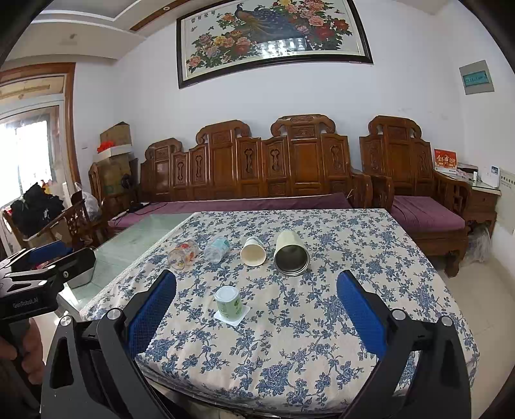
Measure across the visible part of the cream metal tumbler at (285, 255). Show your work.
Real span ≈ 9.1 cm
Opposite edges: (273, 261), (304, 246)
Span in pixels = √((304 - 273)² + (261 - 246)²) = 34 px
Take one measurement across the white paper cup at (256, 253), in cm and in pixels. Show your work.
Real span ≈ 7.6 cm
Opposite edges: (242, 246), (266, 258)
Span in pixels = √((266 - 242)² + (258 - 246)²) = 27 px
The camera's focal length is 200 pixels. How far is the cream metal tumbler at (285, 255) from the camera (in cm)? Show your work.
Distance = focal length × real span / span in pixels = 200 × 9.1 / 34 = 53.5 cm
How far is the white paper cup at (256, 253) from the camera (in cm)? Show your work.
Distance = focal length × real span / span in pixels = 200 × 7.6 / 27 = 56.3 cm
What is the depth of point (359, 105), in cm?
127.2
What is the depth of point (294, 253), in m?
0.52
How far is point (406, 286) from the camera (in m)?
0.36
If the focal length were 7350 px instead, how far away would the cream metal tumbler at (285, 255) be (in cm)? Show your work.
Distance = focal length × real span / span in pixels = 7350 × 9.1 / 34 = 1967.2 cm
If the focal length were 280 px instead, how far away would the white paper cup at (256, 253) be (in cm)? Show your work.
Distance = focal length × real span / span in pixels = 280 × 7.6 / 27 = 78.8 cm
